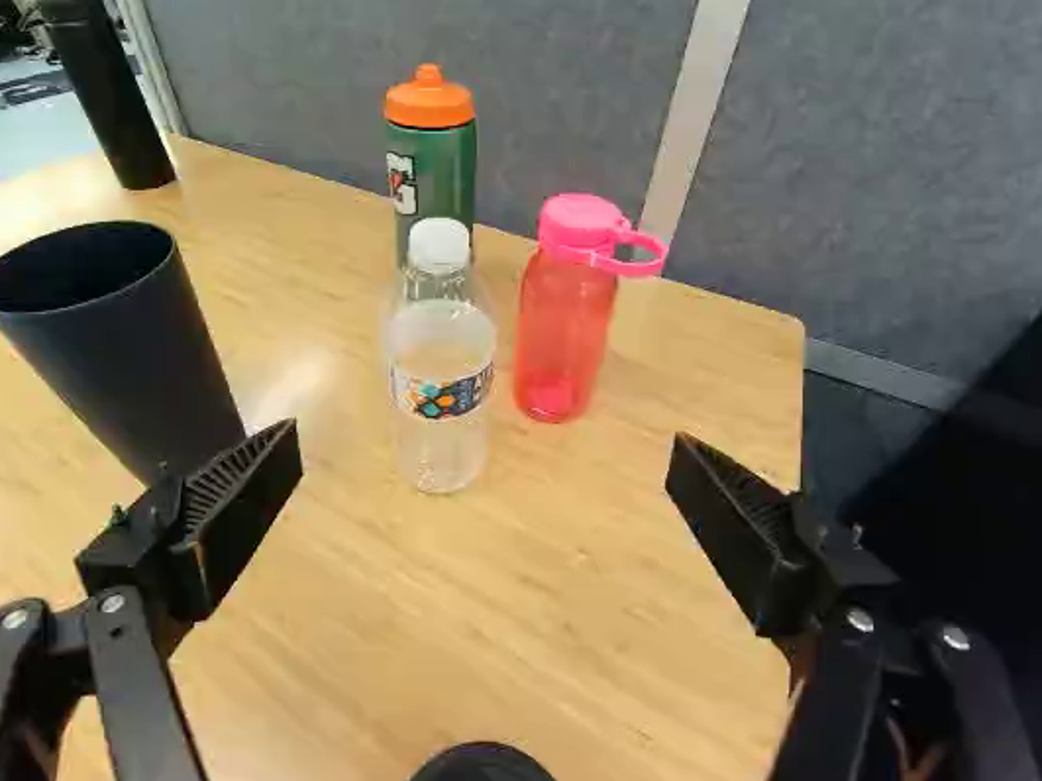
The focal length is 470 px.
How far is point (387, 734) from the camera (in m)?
0.233
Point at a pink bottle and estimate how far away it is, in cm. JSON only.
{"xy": [572, 273], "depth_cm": 29.6}
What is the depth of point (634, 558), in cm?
30.3
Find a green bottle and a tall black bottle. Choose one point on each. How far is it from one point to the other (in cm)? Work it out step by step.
Green bottle: pixel (432, 138), depth ≈ 35.6 cm
Tall black bottle: pixel (83, 34), depth ≈ 54.5 cm
Gap across the image ≈ 48.3 cm
Depth gap = 54.5 - 35.6 = 18.9 cm
Distance = √(gap across the image² + depth gap²) = √(48.3² + 18.9²) = 51.9 cm
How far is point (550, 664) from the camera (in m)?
0.258
